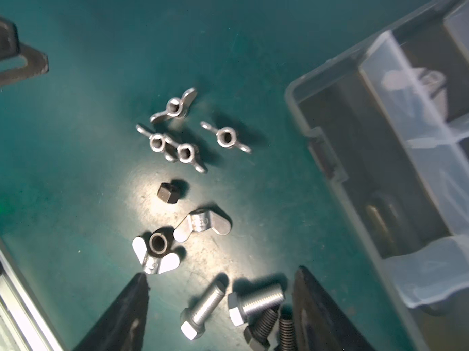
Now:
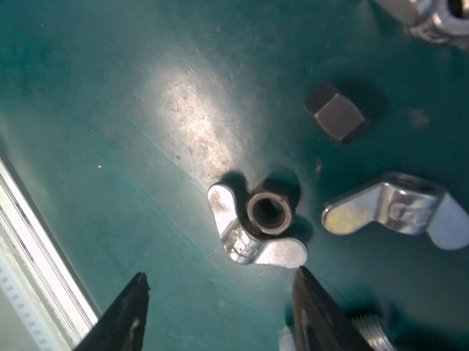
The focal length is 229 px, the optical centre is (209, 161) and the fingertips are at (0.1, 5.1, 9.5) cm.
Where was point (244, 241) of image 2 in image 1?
[151, 261]
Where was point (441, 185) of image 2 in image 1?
[208, 208]
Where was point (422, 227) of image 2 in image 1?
[207, 226]
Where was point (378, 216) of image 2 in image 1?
[190, 228]
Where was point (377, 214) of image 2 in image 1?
[190, 227]
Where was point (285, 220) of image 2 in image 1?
[165, 244]
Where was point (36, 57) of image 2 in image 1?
[43, 199]
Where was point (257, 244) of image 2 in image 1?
[157, 261]
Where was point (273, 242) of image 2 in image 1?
[163, 257]
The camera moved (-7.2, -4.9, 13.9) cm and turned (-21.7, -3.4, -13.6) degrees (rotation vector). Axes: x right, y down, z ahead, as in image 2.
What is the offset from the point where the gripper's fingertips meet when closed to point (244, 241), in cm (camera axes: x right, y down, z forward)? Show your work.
Same point in image 1: (151, 261)
Lens distortion: small
With the camera's turn undone = (151, 261) rotated by (21.7, 3.4, 13.6) degrees = (159, 156)
Parallax in x = 159 - 244 = -85 px
Pixels from centre = 159 - 209 = -50 px
Depth = (focal length × move right - pixels from centre × move ahead) / parallax = (229 × (-7.2) - (-50) × 13.9) / (-85) = (-1648.8 - (-695)) / (-85) = -953.8 / (-85) = 11.2 cm
Right of the camera ≈ 1.7 cm
Down from the camera ≈ 3.7 cm
From the fingertips = (right, down, depth) - fingertips = (1.7, 3.7, 11.2) - (0.1, 5.1, 9.5) = (1.6, -1.4, 1.7) cm
Is that point where the fingertips would close? no
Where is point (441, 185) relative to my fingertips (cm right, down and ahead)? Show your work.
Same point in image 1: (208, 208)
Lens distortion: small
With the camera's turn undone = (208, 208) rotated by (21.7, 3.4, 13.6) degrees = (221, 121)
Parallax in x = 221 - 441 = -220 px
Pixels from centre = 221 - 209 = 12 px
Depth = (focal length × move right - pixels from centre × move ahead) / parallax = (229 × (-7.2) - 12 × 13.9) / (-220) = (-1648.8 - 166.8) / (-220) = -1815.6 / (-220) = 8.3 cm
Right of the camera = (x - centre x) × depth / focal length = (441 - 209) × 8.3 / 229 = 8.4 cm
Down from the camera = (y - centre y) × depth / focal length = (185 - 161) × 8.3 / 229 = 0.9 cm
From the fingertips = (right, down, depth) - fingertips = (8.4, 0.9, 8.3) - (0.1, 5.1, 9.5) = (8.3, -4.2, -1.2) cm
Is that point where the fingertips would close? no
